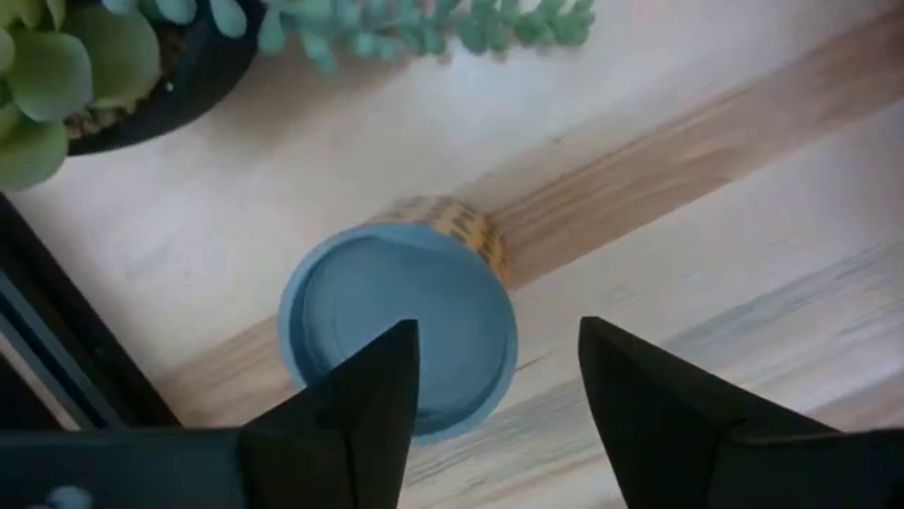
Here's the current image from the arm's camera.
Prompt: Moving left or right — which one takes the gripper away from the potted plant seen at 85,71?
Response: Right

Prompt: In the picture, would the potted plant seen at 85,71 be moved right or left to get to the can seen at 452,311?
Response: Right

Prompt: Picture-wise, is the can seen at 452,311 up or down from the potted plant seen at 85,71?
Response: Down

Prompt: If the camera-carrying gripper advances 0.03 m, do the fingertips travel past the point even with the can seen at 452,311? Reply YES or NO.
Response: YES

